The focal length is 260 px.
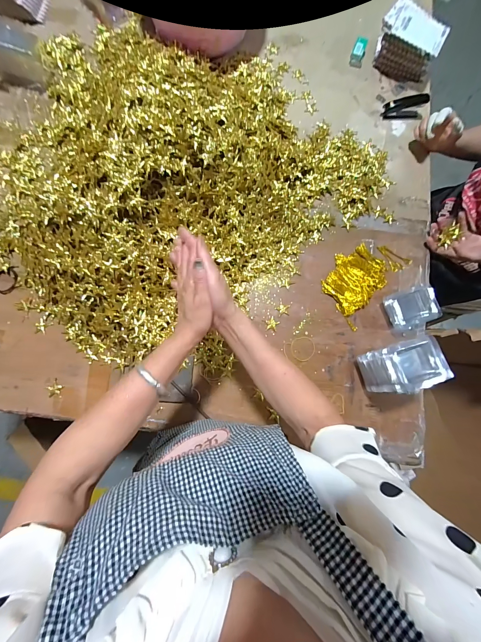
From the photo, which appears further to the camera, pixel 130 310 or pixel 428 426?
pixel 428 426

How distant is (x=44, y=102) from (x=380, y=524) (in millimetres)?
1002

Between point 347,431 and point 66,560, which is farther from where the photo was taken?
point 347,431

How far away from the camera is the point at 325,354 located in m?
0.60

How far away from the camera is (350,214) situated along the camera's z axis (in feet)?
2.10

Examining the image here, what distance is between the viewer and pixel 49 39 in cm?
66.3

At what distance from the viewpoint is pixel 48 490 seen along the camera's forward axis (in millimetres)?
259

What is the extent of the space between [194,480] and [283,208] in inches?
22.34

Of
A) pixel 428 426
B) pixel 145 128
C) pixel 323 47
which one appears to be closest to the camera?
pixel 145 128

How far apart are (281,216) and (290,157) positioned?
0.453 feet

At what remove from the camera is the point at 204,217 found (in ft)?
1.79

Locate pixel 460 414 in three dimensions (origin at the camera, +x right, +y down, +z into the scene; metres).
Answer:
(0.879, 0.372, 1.058)

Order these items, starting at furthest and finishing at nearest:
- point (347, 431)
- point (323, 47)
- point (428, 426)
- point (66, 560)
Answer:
point (428, 426), point (323, 47), point (347, 431), point (66, 560)

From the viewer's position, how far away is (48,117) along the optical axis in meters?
0.64

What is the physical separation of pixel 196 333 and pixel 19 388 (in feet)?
1.53

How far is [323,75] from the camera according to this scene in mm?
712

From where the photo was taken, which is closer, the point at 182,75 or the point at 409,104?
the point at 182,75

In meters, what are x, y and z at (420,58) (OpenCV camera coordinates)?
(0.441, -0.642, 0.649)

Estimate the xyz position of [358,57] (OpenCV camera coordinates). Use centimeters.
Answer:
(31.3, -69.4, 69.9)

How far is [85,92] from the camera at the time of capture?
0.62 m

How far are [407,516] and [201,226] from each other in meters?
0.53

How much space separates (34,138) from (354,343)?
88.9cm

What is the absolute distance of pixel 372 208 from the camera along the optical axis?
25.43 inches
